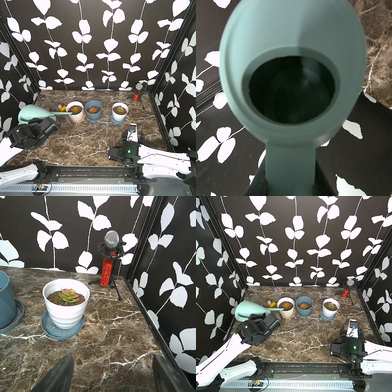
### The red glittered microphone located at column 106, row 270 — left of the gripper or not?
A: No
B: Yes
B

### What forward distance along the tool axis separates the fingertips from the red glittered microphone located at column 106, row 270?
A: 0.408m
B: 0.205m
A

